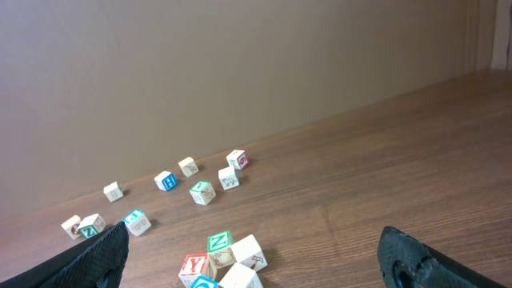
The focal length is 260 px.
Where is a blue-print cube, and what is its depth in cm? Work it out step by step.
Position in the image: (138, 223)
Edges: (130, 213), (143, 231)
Size in pixels = sqrt((143 - 130)^2 + (231 - 213)^2) = 22 px
Physical size: about 3.9 cm
Depth = focal length * physical size / size in pixels = 260 * 3.9 / 22 = 46.1 cm
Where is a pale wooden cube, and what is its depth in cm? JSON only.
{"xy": [246, 277], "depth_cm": 27.2}
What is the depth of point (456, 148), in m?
0.387
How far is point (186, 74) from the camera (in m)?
0.558
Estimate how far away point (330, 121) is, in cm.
60.6
